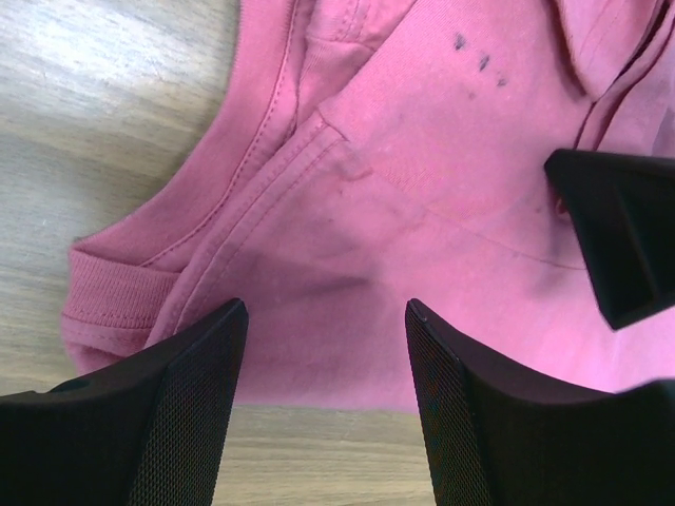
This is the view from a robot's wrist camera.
Which side of the fingers is the pink cloth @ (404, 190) on, and how far over in centimetres? Leave out the unit. Count right as positive.
3.1
Tell me the distance from the camera to the pink cloth. Answer in centimetres. Leave out the unit.
16.3
